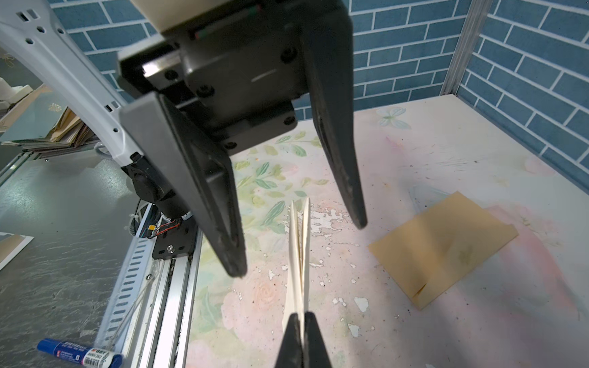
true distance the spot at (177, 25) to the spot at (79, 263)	50.6cm
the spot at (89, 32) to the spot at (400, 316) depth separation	22.5cm
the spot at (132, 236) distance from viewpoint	44.3cm
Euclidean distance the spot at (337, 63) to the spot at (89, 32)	69.4cm
